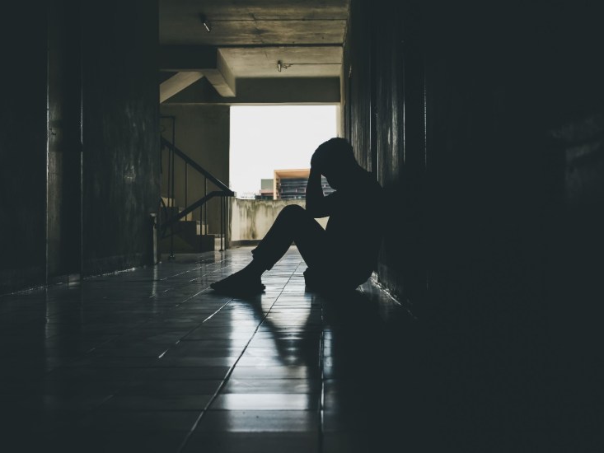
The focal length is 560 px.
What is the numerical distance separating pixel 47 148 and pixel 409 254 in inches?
135

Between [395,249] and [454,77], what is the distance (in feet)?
6.30

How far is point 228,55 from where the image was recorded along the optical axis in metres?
13.2

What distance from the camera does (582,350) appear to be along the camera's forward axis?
111cm

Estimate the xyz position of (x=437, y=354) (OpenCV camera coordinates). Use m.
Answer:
(0.53, 0.50, 2.15)

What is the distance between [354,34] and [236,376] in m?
7.08

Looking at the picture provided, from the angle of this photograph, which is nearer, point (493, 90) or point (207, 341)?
point (493, 90)

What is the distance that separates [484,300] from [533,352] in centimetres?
44

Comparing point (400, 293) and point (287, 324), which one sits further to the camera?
point (400, 293)

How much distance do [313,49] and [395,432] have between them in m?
12.2

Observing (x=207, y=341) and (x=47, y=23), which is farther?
(x=47, y=23)

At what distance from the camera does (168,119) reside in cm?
1498

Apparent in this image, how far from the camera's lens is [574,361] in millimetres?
1147

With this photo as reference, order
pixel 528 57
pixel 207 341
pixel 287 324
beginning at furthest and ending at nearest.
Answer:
pixel 287 324
pixel 207 341
pixel 528 57

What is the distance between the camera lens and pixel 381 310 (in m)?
3.43

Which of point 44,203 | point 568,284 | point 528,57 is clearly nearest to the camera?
point 568,284

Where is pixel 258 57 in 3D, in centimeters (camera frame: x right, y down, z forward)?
(-104, -404, 1331)

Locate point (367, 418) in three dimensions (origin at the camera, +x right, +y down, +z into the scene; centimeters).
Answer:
(17, 51, 146)

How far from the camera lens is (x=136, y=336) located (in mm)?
2614

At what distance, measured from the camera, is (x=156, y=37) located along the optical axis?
831 cm

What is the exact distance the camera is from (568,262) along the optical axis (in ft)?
3.86

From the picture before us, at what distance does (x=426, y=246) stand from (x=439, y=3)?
1178 mm

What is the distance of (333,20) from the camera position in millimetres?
10855
